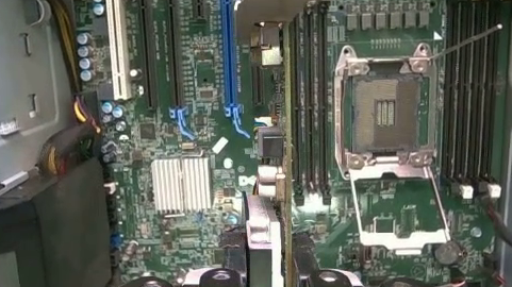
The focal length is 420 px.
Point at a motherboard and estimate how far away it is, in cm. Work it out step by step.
Pixel: (193, 93)
Opposite edges: (101, 116), (505, 74)
Apparent size = √((505 − 101)² + (116 − 74)²) = 406 px
True size ≈ 30.5 cm
Depth = focal length × true size ÷ apparent size = 420 × 30.5 ÷ 406 = 31.6 cm
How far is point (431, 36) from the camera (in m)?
0.308
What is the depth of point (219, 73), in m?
0.317
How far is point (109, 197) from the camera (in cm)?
33.5
